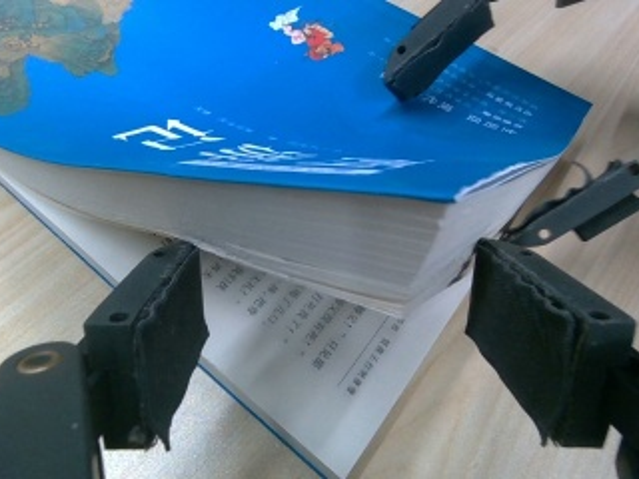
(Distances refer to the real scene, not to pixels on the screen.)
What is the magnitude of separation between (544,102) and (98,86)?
0.548ft

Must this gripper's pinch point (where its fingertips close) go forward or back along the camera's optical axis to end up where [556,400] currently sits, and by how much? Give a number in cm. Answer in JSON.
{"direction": "back", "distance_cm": 4.3}

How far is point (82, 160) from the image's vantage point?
0.338 feet

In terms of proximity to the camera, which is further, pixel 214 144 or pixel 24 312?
pixel 24 312

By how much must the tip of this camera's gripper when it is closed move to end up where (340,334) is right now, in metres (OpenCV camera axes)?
(0.004, 0.026, 0.041)

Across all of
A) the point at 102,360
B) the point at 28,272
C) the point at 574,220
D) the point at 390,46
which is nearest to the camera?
the point at 102,360

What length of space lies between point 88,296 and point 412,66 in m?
0.143

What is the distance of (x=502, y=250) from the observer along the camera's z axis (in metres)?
0.089

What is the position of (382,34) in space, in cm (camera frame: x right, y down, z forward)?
(2.7, -8.8, 18.7)

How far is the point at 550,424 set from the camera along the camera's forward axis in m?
0.072

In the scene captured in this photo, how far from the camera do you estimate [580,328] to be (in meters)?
0.067

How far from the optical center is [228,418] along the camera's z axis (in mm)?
141

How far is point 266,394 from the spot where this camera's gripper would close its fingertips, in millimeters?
57

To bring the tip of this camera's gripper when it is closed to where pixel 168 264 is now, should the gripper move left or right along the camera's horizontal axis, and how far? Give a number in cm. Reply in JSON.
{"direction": "left", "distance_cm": 3.3}

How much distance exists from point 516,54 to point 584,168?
0.077 metres

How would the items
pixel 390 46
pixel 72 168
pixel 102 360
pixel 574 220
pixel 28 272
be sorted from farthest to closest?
1. pixel 390 46
2. pixel 28 272
3. pixel 574 220
4. pixel 72 168
5. pixel 102 360

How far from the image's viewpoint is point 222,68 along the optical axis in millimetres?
163

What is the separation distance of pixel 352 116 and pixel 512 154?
0.054 metres

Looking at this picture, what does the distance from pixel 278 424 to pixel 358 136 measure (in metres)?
0.096

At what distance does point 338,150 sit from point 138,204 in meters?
0.057

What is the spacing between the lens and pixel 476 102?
0.169 m

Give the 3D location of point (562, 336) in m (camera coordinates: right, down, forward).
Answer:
(0.038, 0.015, 0.069)

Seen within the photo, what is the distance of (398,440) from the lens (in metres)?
0.141

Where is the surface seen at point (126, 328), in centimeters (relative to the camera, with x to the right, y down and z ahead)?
(-3.0, 1.4, 6.5)

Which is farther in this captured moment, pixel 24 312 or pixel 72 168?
pixel 24 312

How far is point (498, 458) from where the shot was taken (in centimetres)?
14.0

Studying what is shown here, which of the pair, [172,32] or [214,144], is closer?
[214,144]
